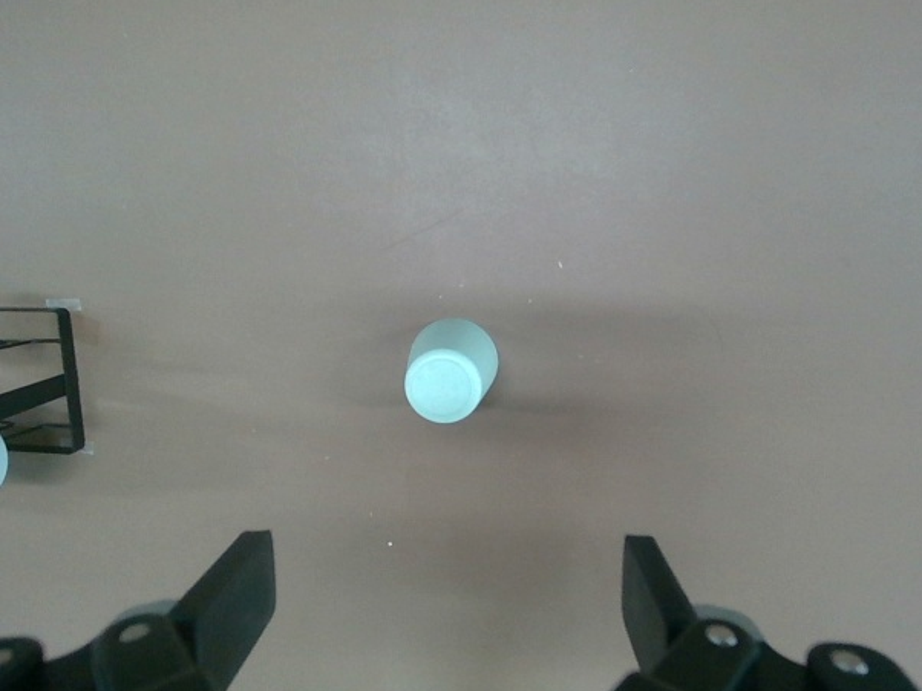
[request] which direction should the robot hand go, and how much, to face the mint cup near (447,373) straight on
Report lengths in centimetres.
[reply] 2.0cm left and 0.0cm up
[request] How far away does the mint cup near (447,373) sit from the point where this was shot?
[a] 62.9cm
[b] 29.2cm
[c] 92.3cm
[d] 42.9cm
[reply] d
